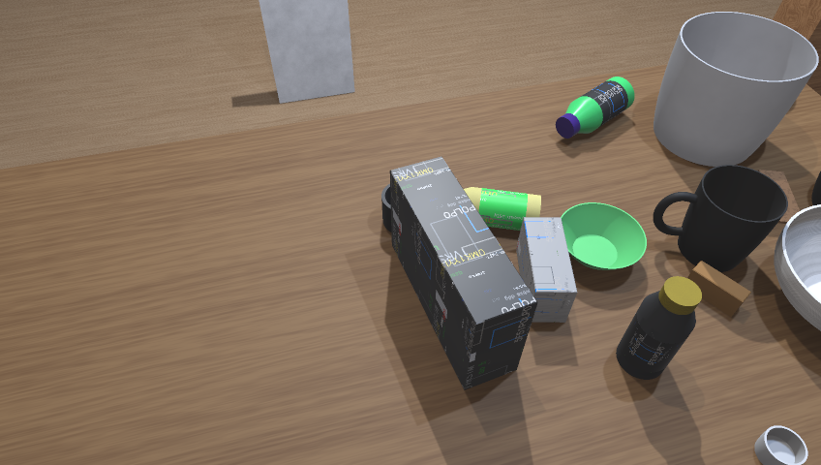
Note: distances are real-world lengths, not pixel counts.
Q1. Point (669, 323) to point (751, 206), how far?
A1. 23.4 cm

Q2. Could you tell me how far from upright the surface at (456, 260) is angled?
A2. 90 deg

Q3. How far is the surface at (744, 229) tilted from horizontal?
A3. 89 deg

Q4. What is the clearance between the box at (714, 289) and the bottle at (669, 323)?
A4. 8.6 cm

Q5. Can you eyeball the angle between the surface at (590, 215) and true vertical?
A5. 36 deg

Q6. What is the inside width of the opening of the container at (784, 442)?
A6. 3.0 cm

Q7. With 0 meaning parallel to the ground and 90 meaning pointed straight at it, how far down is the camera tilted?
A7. 49 deg

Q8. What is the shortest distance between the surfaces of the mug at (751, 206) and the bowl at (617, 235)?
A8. 1.6 cm

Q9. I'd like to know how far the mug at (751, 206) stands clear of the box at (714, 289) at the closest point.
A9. 1.2 cm

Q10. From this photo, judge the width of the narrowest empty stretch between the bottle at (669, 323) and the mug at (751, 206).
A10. 11.4 cm

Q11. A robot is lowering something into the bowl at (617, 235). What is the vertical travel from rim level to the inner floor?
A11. 2.9 cm

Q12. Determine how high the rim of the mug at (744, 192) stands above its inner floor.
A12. 8.7 cm

